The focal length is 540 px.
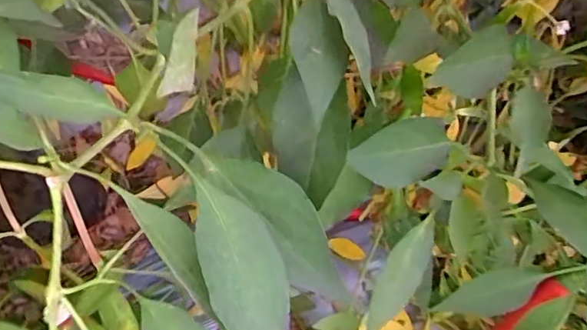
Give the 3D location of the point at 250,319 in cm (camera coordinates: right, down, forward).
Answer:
(-1.4, 5.1, 17.8)

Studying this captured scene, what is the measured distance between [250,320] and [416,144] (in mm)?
100

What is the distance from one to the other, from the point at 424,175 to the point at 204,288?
0.349 feet

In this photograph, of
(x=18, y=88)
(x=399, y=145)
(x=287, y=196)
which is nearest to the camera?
(x=18, y=88)

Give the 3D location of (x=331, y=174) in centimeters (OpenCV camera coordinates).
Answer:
(1.4, 0.3, 19.4)

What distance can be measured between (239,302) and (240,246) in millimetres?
18

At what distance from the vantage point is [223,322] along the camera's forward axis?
0.18 m

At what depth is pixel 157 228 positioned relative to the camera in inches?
7.04

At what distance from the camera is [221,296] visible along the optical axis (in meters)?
0.18

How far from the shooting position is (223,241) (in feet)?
0.58

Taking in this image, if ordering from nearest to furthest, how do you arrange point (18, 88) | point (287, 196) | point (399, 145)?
point (18, 88)
point (287, 196)
point (399, 145)

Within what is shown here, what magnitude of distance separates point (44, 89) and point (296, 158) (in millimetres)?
91

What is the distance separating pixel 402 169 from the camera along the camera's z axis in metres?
0.23

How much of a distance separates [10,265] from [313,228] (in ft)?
1.59

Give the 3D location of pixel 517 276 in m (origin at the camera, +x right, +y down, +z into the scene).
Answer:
(0.116, 0.058, 0.285)

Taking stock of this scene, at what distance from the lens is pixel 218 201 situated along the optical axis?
0.578ft

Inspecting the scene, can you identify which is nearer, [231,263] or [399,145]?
[231,263]

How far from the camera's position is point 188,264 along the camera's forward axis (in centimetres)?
17.9

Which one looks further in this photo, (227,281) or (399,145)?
(399,145)

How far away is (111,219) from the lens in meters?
0.60

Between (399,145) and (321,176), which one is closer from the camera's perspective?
(321,176)

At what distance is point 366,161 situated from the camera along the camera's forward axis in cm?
22.0
